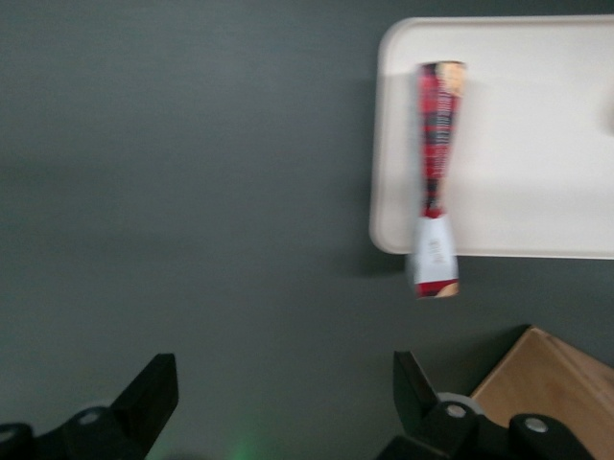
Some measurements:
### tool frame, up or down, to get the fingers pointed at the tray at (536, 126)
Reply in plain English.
In the gripper frame, pointing straight at the tray at (536, 126) requires the gripper to move up.

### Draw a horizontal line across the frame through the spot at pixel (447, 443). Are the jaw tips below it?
No.

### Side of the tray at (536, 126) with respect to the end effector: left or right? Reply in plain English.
Measured against the claw, the tray at (536, 126) lies right.

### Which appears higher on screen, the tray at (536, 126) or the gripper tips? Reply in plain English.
In the picture, the tray at (536, 126) appears higher than the gripper tips.

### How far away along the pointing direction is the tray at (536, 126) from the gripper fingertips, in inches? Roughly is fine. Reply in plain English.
To be level with the tray at (536, 126), the gripper must still advance 11 inches.

